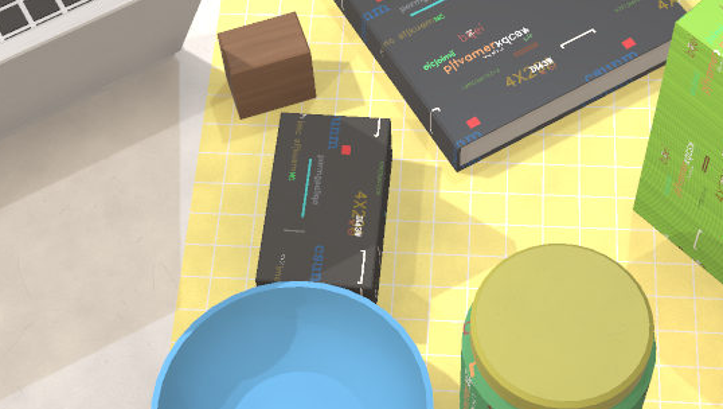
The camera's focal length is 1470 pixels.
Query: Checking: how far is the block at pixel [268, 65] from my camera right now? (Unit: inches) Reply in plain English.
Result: The block at pixel [268, 65] sits 29.5 inches from the camera.
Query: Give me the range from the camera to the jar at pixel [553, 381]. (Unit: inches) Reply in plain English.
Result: The jar at pixel [553, 381] sits 21.2 inches from the camera.
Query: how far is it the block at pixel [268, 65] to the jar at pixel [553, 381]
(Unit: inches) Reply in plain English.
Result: The block at pixel [268, 65] and the jar at pixel [553, 381] are 10.9 inches apart.
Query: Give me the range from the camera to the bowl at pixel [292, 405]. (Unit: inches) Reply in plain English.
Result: In this image, the depth of the bowl at pixel [292, 405] is roughly 27.4 inches.
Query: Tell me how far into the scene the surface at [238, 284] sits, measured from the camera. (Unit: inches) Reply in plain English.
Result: From the lens, the surface at [238, 284] is about 28.9 inches away.
